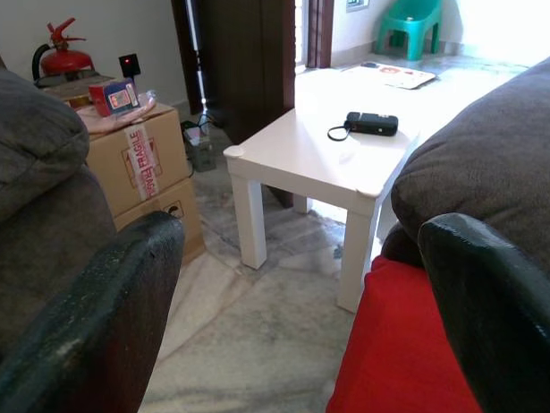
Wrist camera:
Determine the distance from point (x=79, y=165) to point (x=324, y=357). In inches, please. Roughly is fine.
Looks like 23 inches.
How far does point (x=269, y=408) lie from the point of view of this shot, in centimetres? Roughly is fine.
The depth is 68 centimetres.
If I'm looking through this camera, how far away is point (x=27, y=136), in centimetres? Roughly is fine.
The camera is 41 centimetres from point (x=27, y=136).
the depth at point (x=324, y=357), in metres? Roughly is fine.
It's about 0.76 metres away.
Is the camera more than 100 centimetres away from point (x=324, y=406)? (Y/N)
N
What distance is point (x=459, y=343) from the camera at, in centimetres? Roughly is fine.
The depth is 8 centimetres.
